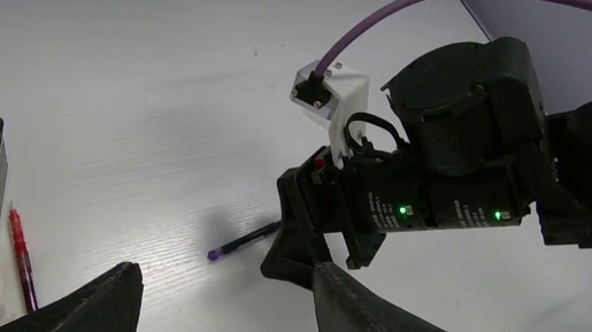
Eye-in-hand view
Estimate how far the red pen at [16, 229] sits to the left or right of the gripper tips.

Should be 176 mm to the left.

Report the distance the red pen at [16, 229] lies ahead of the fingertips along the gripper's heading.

The red pen at [16, 229]: 141 mm.

